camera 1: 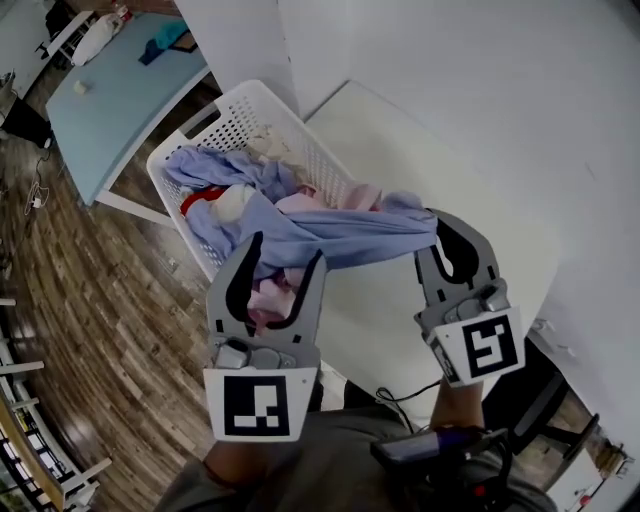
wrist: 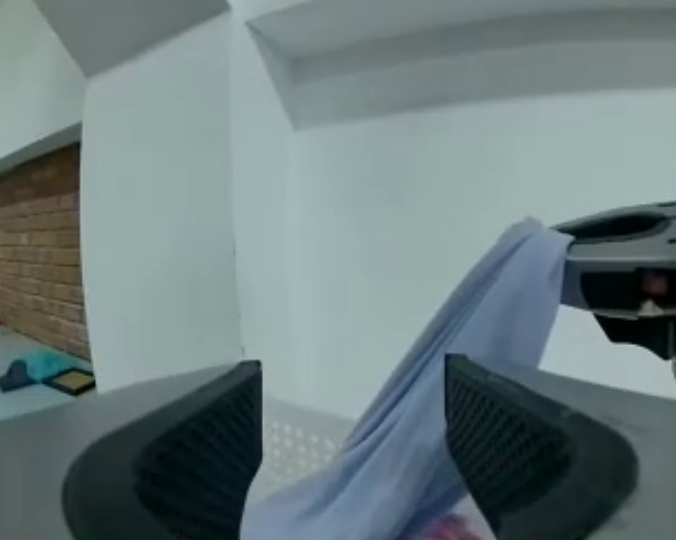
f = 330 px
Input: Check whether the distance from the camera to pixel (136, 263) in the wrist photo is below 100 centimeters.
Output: Yes
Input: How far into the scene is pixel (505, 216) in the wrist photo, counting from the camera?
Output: It's 48.7 centimeters away.
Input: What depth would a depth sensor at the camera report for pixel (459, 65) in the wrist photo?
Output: About 47.5 centimeters.
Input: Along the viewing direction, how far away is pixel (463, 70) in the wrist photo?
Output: 47.4 centimeters.
